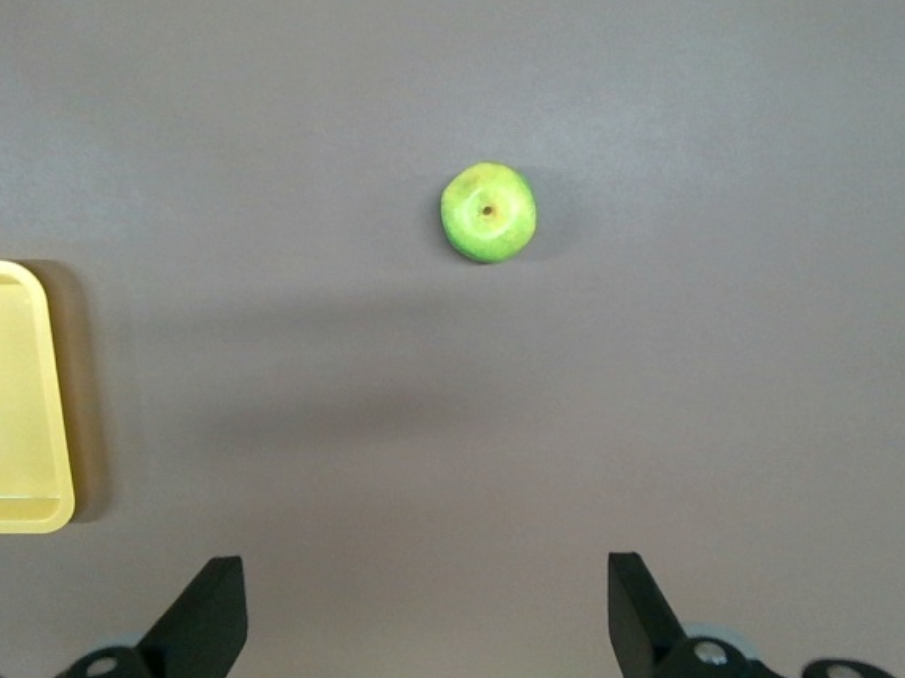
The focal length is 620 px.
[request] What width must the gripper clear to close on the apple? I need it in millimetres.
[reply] 75
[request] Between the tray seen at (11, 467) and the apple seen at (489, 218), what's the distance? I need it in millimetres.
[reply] 533
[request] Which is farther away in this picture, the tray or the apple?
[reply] tray
